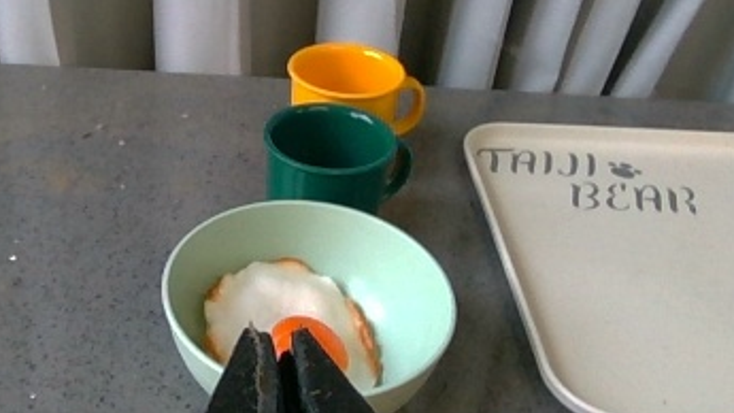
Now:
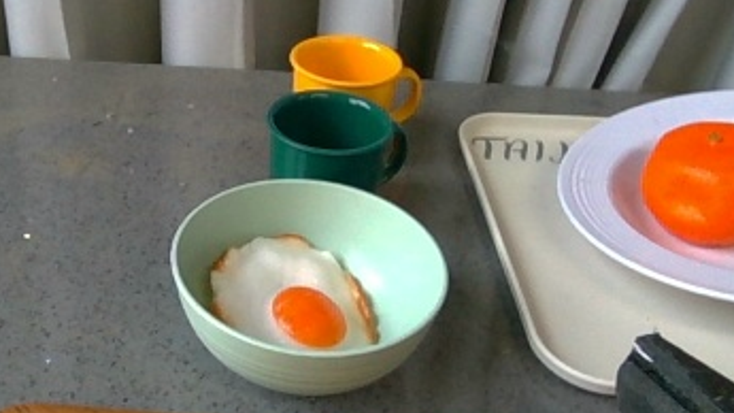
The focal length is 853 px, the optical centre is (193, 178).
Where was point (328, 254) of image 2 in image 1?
[328, 279]
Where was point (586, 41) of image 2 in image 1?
[594, 47]
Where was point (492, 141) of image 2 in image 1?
[498, 153]
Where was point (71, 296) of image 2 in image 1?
[57, 325]
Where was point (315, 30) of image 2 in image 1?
[314, 36]
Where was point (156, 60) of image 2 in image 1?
[149, 66]
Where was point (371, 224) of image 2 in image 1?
[373, 249]
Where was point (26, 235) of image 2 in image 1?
[12, 257]
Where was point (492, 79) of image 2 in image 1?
[498, 85]
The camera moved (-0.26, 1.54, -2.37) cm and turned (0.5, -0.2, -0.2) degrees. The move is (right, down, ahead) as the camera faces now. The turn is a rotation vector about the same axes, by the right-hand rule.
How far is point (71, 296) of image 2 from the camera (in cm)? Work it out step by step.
Same point in image 1: (57, 325)
Lens distortion: small
With the camera's turn undone = (57, 325) rotated by (-0.5, 0.2, 0.2) degrees = (59, 332)
Shift in y = 332 - 296 = 36 px
Pixels from centre = 332 - 178 = 154 px
Depth = (focal length × move down - pixels from centre × move ahead) / shift = (853 × 1.54 - 154 × (-2.37)) / 36 = (1313.62 - (-364.98)) / 36 = 1678.6 / 36 = 46.6 cm
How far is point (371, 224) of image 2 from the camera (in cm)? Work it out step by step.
Same point in image 1: (373, 249)
Lens distortion: small
With the camera's turn undone = (373, 249) rotated by (-0.5, 0.2, 0.2) degrees = (376, 257)
Shift in y = 257 - 224 = 33 px
Pixels from centre = 257 - 178 = 79 px
Depth = (focal length × move down - pixels from centre × move ahead) / shift = (853 × 1.54 - 79 × (-2.37)) / 33 = (1313.62 - (-187.23)) / 33 = 1500.85 / 33 = 45.5 cm
